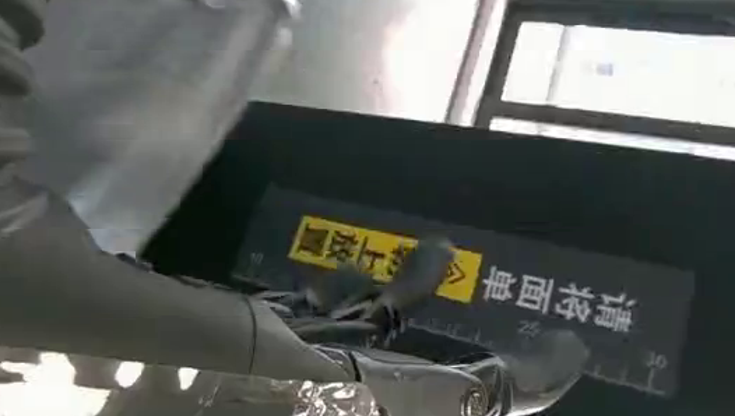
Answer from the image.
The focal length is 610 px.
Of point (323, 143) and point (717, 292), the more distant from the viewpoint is point (323, 143).
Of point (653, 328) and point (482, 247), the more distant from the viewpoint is point (482, 247).
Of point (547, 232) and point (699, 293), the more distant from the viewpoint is point (547, 232).
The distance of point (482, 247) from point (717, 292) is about 3.7 inches.
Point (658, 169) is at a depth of 9.3 inches.
